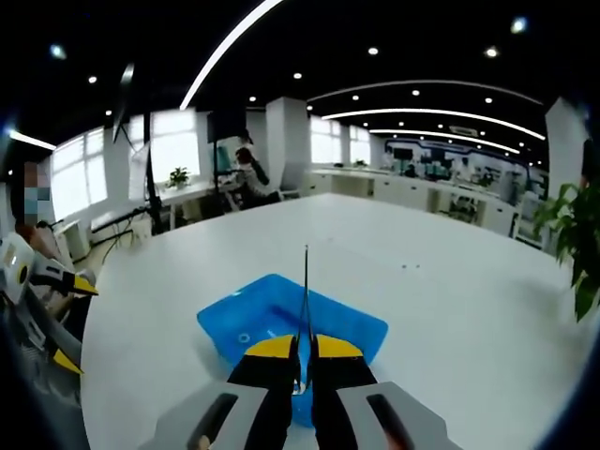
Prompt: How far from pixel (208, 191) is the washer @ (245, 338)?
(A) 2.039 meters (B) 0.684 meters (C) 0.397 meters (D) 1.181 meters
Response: A

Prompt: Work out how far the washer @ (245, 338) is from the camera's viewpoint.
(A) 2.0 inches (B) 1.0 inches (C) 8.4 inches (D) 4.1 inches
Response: C

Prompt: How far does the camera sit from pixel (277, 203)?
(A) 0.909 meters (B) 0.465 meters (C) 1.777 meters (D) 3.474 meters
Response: A

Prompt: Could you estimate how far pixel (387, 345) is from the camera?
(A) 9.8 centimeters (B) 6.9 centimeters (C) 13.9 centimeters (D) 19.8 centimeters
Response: D

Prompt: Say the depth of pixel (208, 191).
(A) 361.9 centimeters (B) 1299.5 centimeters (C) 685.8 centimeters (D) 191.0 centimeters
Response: D

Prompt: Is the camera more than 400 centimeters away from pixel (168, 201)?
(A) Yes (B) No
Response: B

